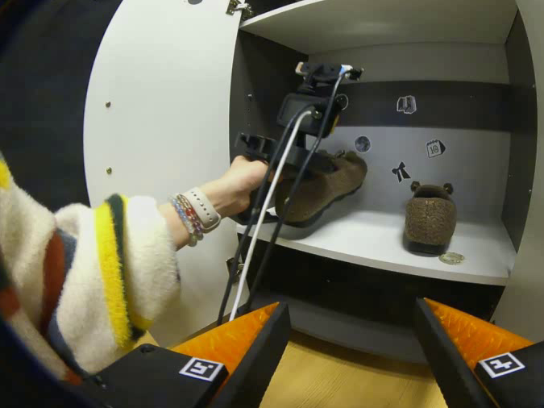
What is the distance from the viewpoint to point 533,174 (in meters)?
0.195

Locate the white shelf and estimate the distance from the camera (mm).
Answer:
(388, 243), 353 mm

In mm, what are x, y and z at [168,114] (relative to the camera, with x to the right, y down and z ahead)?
(-171, -147, 353)

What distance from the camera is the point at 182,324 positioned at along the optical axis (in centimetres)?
40.4

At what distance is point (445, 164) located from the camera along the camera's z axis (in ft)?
1.449

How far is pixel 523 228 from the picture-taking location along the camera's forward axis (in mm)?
221

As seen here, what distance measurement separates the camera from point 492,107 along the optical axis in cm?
33.6

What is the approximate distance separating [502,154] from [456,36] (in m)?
0.308

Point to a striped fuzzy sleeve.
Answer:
(97, 274)

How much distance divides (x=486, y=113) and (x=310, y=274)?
58.9 centimetres

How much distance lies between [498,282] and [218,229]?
1.457 ft

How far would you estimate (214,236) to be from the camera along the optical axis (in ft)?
1.492

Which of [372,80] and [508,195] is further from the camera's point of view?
[372,80]

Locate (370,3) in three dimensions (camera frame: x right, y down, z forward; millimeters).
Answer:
(126, -378, 276)

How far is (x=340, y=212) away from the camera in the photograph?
0.535 metres

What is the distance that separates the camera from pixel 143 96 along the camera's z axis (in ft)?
1.023

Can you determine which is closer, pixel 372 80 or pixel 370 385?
pixel 370 385

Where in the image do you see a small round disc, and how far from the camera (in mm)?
(451, 258), 272 mm

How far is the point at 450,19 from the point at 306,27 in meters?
0.289

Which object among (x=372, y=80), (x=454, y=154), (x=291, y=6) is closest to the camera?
(x=291, y=6)
